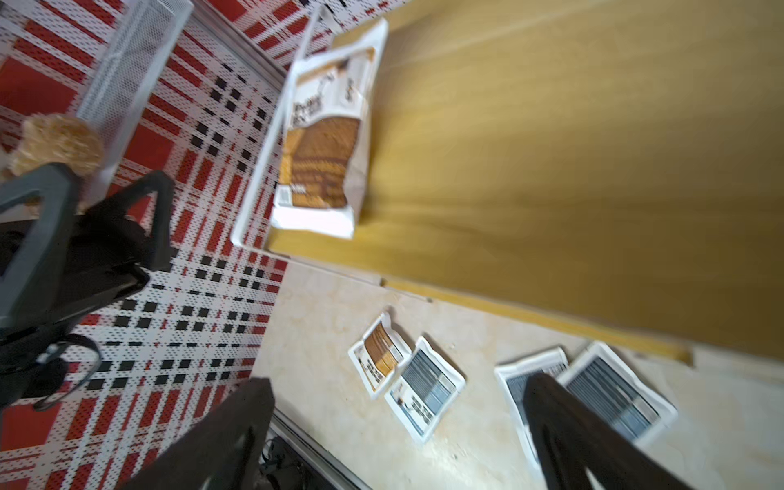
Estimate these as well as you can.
Relative to the TCP, is the yellow cloth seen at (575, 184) off to the right?
Yep
How far past the fingertips, in the pointing direction, is the yellow cloth? [cm] Digits only.
5.2
which way in the cam pic up or down so the jaws face the yellow cloth
up
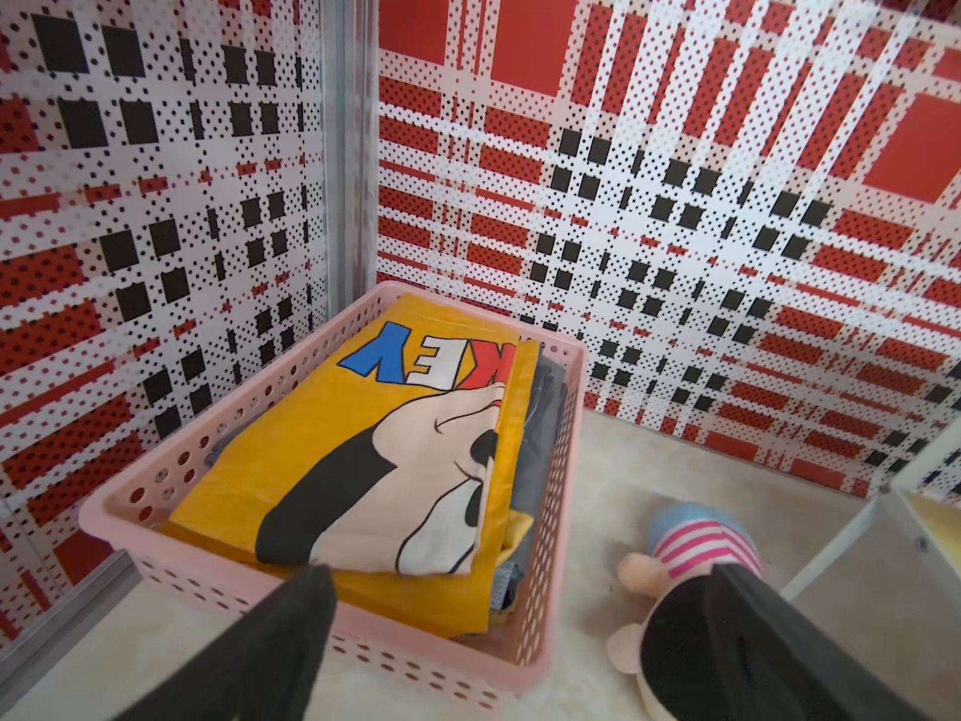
Relative to the TCP, is the pink basket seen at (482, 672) off to the right?
Nope
How far past the fingertips, in the pointing direction, is the pink basket? [cm] Digits only.
4.6
which way in the cam pic up or down so the jaws face the pink basket
down
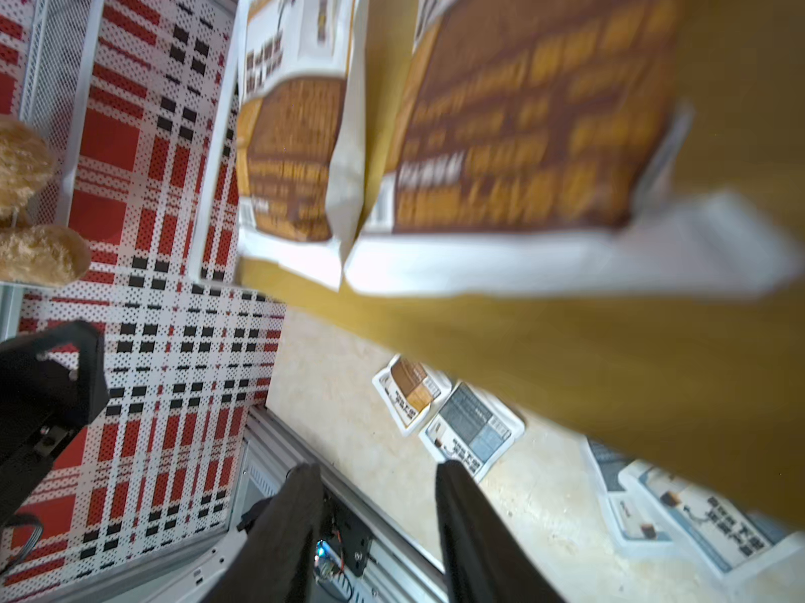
Relative to the TCP, is the yellow cloth seen at (714, 388) off to the right?
Yep
which way in the cam pic up or down so the jaws face the yellow cloth seen at (714, 388)
up
